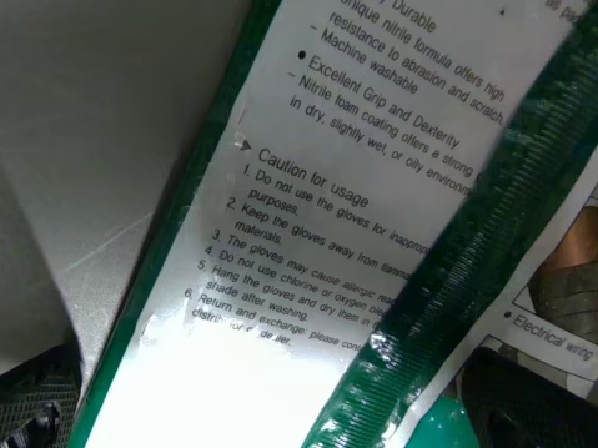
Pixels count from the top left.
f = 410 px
From the lens, the spot at pixel x=385, y=192 is about 3 inches away.
The spot at pixel x=29, y=417 appears at a camera distance of 3 inches.
Along the camera's viewing axis, the spot at pixel x=291, y=418 is 4 inches out.
The estimated depth of the spot at pixel x=311, y=147 from the camera is 3 inches.
Seen from the camera, the spot at pixel x=53, y=402 lies at a depth of 3 inches.
Seen from the camera, the spot at pixel x=299, y=179 lies at a depth of 3 inches.
